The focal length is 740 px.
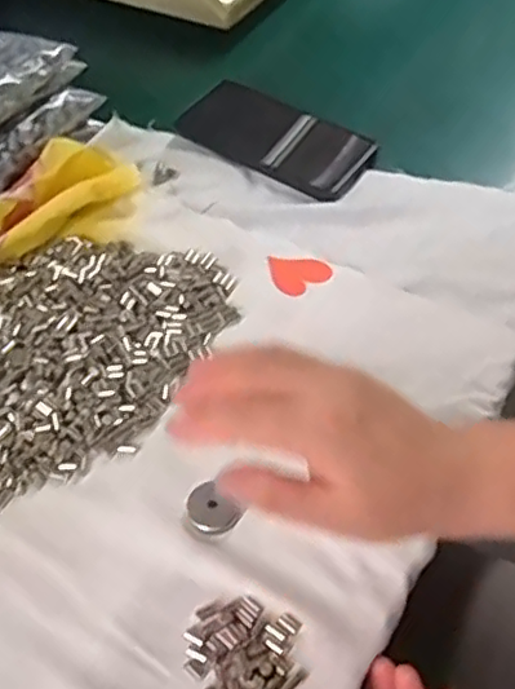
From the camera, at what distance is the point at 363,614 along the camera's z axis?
38.3cm

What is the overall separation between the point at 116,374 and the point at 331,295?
157 mm

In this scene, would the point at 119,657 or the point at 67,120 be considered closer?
the point at 119,657

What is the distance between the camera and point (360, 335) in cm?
49.4

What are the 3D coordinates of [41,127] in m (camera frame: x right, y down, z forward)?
(-0.174, -0.175, 0.584)

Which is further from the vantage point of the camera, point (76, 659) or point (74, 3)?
point (74, 3)

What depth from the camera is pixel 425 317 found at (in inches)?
19.50

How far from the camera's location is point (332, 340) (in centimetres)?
49.4

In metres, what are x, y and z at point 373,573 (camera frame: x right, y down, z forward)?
(0.060, 0.119, 0.391)

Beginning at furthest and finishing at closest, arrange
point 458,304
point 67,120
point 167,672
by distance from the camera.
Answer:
point 67,120 > point 458,304 > point 167,672

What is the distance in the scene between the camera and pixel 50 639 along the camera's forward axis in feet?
1.266

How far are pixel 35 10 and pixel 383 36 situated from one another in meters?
0.392

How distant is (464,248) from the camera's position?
530mm

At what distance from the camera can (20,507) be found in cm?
43.4

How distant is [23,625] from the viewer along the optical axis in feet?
1.286

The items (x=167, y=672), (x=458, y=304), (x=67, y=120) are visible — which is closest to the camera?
(x=167, y=672)

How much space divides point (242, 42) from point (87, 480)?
0.509m

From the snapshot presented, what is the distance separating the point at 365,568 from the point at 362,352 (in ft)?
0.481

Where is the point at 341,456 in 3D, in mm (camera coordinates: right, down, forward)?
(35, 48, 316)

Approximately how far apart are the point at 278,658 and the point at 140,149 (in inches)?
16.82

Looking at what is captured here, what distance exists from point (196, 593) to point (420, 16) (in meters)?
0.635

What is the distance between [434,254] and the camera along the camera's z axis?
1.728ft
